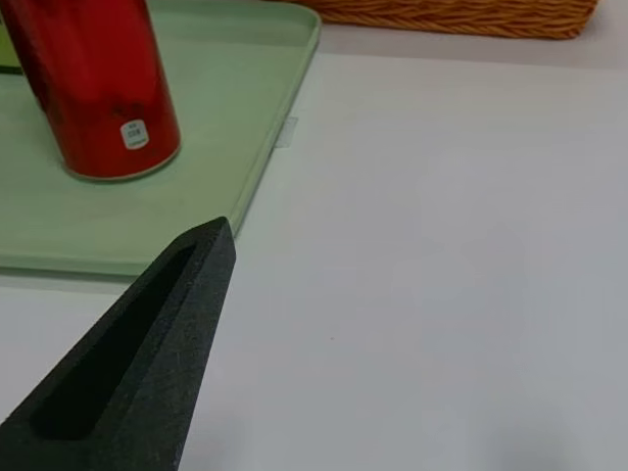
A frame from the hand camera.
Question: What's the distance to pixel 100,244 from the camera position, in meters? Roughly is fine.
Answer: 0.30 m

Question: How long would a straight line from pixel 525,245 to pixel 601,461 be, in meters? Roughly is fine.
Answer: 0.11 m

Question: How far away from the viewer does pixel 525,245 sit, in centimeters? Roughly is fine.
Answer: 28 cm

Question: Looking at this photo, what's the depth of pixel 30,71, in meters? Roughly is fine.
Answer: 0.30 m

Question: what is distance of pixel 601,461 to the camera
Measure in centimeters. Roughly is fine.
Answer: 20 cm

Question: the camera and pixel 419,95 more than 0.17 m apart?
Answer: Yes

